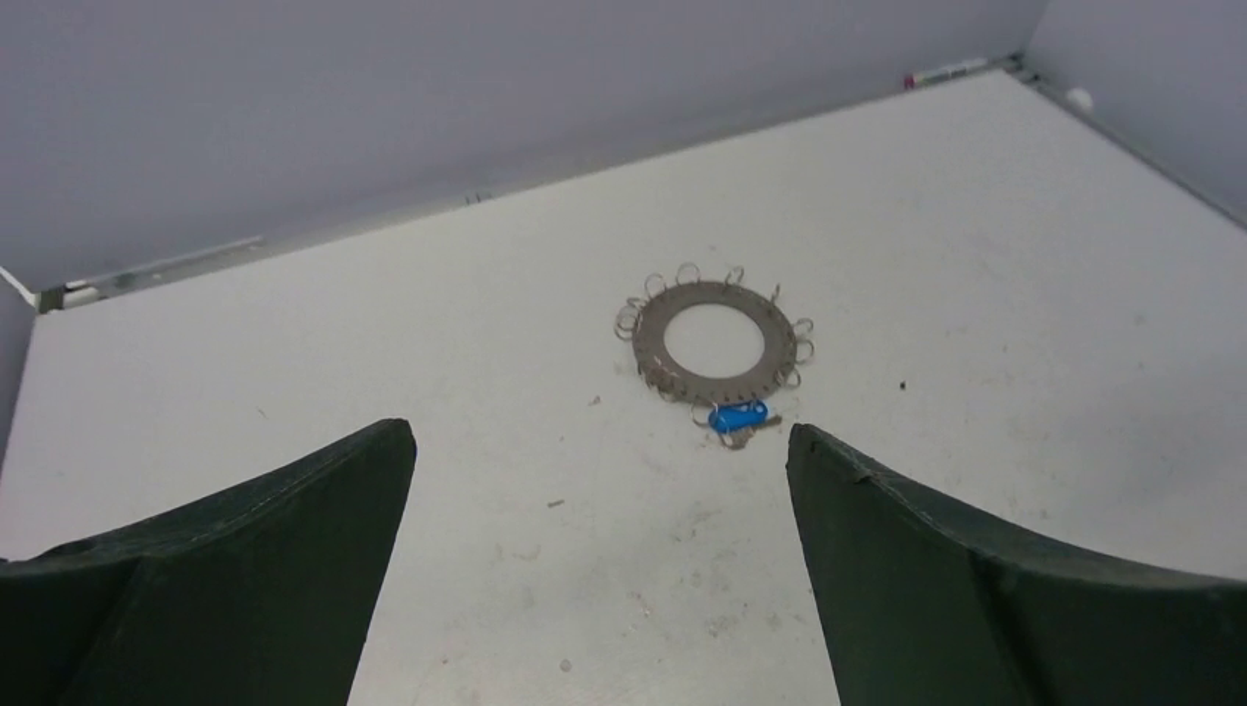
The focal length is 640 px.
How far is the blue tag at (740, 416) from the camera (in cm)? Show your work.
Actual span ≈ 4.7 cm
Edges: (709, 422), (767, 412)
Span in pixels = sqrt((767 - 709)^2 + (422 - 412)^2) = 59 px
Distance = focal length * actual span / span in pixels = 640 * 4.7 / 59 = 51.0 cm
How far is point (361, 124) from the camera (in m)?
0.614
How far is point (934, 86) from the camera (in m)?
0.791
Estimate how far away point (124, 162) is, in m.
0.562
